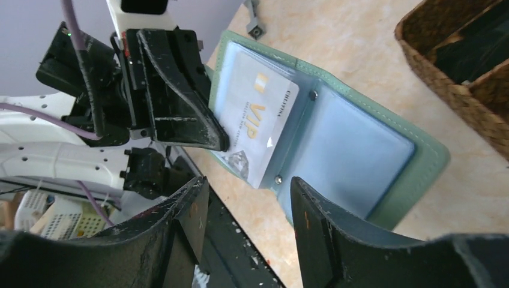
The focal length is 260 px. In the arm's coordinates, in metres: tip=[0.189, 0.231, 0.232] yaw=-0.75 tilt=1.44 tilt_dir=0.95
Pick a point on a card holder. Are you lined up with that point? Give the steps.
Card holder: at (368, 159)
Going straight down, the gripper lands at: (381, 236)
Error right in the image: about 0.060 m, after correcting for the viewing angle (in raw pixels, the point is left of the landing spot)
Error up in the image: about 0.003 m
Image right, in the arm's axes = (cos(yaw), sin(yaw)) = (cos(-0.75), sin(-0.75)) = (0.732, -0.682)
Image up, in the arm's axes = (-sin(yaw), cos(yaw)) = (0.682, 0.732)
Move = error right * image right + error up * image up = 0.060 * (0.732, -0.682) + 0.003 * (0.682, 0.732) = (0.046, -0.039) m
New position = tip + move = (0.189, 0.231) + (0.046, -0.039) = (0.235, 0.192) m
Length of the move = sqrt(0.046^2 + (-0.039)^2) = 0.060 m
Lined up (within 0.02 m)? 0.060 >= 0.02, so no
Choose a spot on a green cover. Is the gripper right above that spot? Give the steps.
Green cover: at (428, 162)
Going straight down, the gripper lands at: (381, 236)
Error right in the image: about 0.085 m
Error up in the image: about -0.007 m, after correcting for the viewing angle (in raw pixels, the point is above the landing spot)
Image right, in the arm's axes = (cos(yaw), sin(yaw)) = (cos(-0.75), sin(-0.75)) = (0.732, -0.682)
Image up, in the arm's axes = (-sin(yaw), cos(yaw)) = (0.682, 0.732)
Move = error right * image right + error up * image up = 0.085 * (0.732, -0.682) + (-0.007) * (0.682, 0.732) = (0.057, -0.063) m
New position = tip + move = (0.189, 0.231) + (0.057, -0.063) = (0.246, 0.168) m
Length of the move = sqrt(0.057^2 + (-0.063)^2) = 0.085 m
Lined up (within 0.02 m)? 0.085 >= 0.02, so no
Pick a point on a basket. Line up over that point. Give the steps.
Basket: at (433, 13)
Going straight down, the gripper lands at: (381, 236)
Error right in the image: about 0.127 m
Error up in the image: about 0.208 m
Image right, in the arm's axes = (cos(yaw), sin(yaw)) = (cos(-0.75), sin(-0.75)) = (0.732, -0.682)
Image up, in the arm's axes = (-sin(yaw), cos(yaw)) = (0.682, 0.732)
Move = error right * image right + error up * image up = 0.127 * (0.732, -0.682) + 0.208 * (0.682, 0.732) = (0.235, 0.066) m
New position = tip + move = (0.189, 0.231) + (0.235, 0.066) = (0.424, 0.297) m
Length of the move = sqrt(0.235^2 + 0.066^2) = 0.244 m
Lined up already (within 0.02 m)? 0.244 >= 0.02, so no
